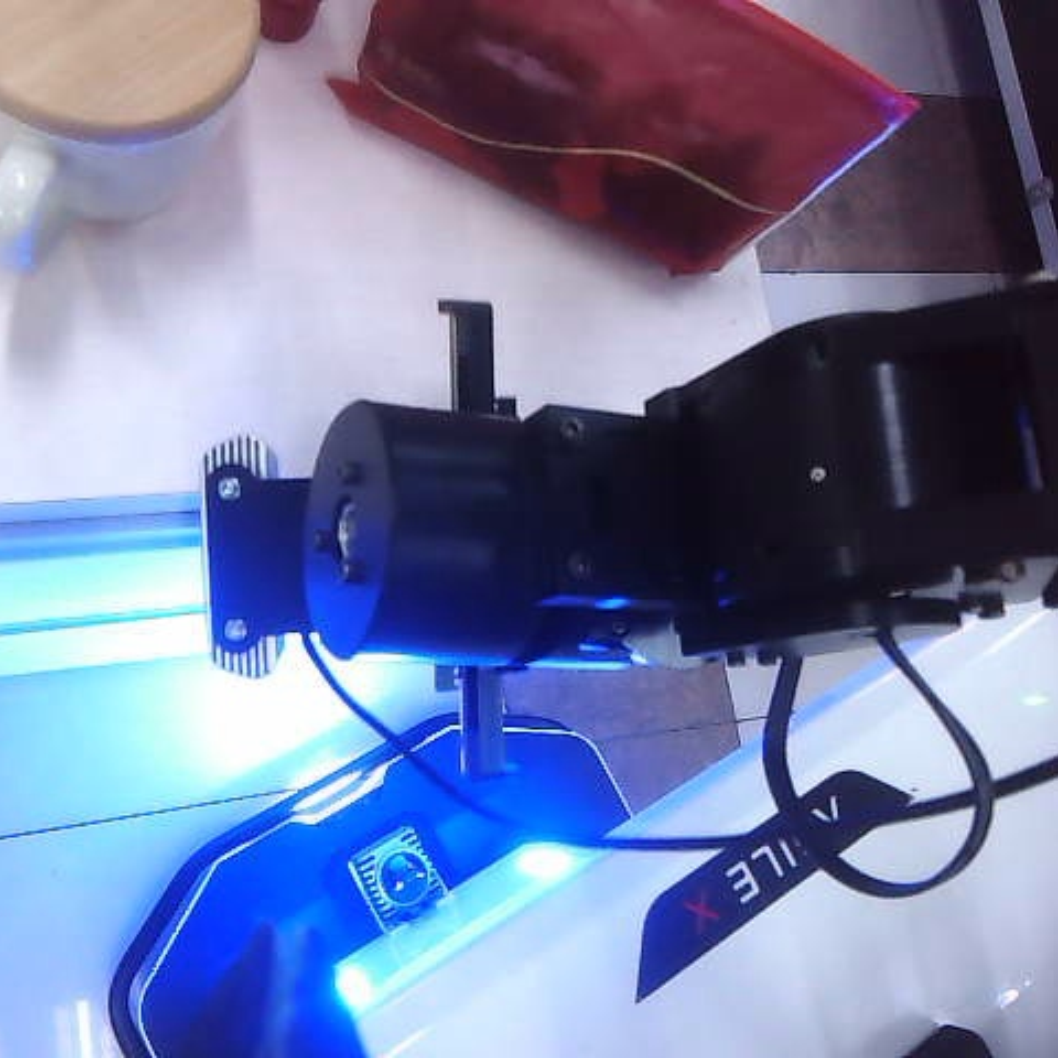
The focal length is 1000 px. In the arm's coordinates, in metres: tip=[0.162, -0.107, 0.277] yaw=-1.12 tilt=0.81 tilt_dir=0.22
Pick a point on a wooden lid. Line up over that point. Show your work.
Wooden lid: at (80, 67)
Going straight down, the gripper lands at: (142, 823)
Gap right in the image ≈ -0.049 m
Gap up in the image ≈ 0.229 m
Image right, in the arm's axes = (cos(yaw), sin(yaw)) = (cos(-1.12), sin(-1.12)) = (0.436, -0.900)
Image up, in the arm's axes = (-sin(yaw), cos(yaw)) = (0.900, 0.436)
Move = gap right * image right + gap up * image up = -0.049 * (0.436, -0.900) + 0.229 * (0.900, 0.436) = (0.185, 0.144) m
New position = tip + move = (0.162, -0.107) + (0.185, 0.144) = (0.347, 0.037) m
Distance to move = sqrt(0.185^2 + 0.144^2) = 0.234 m
Lined up already (within 0.02 m)? 0.234 >= 0.02, so no
